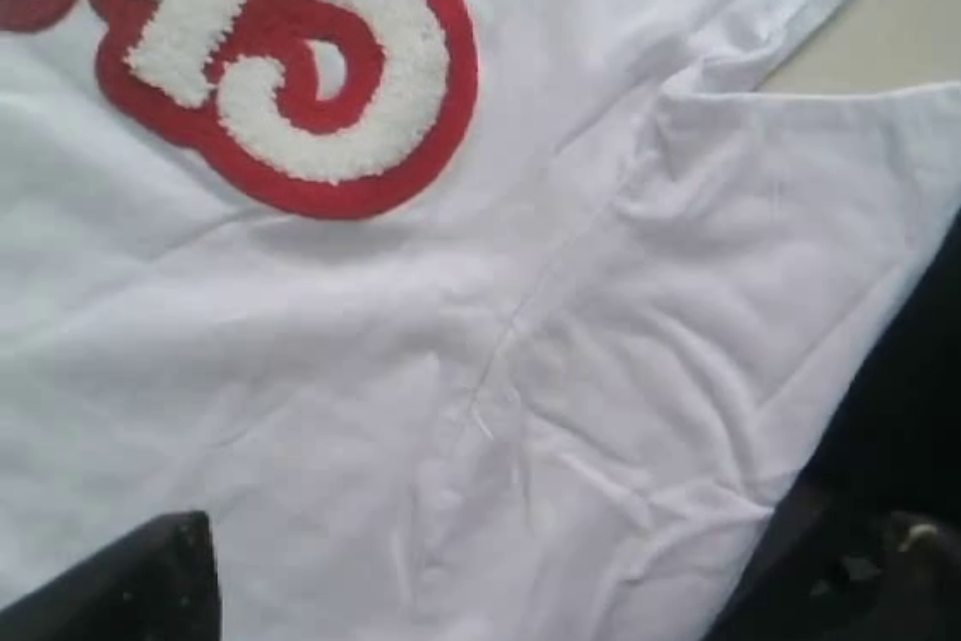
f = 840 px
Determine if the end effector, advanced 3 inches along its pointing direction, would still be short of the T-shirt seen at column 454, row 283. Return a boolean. True
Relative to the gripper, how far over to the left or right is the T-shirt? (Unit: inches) 1.2 left
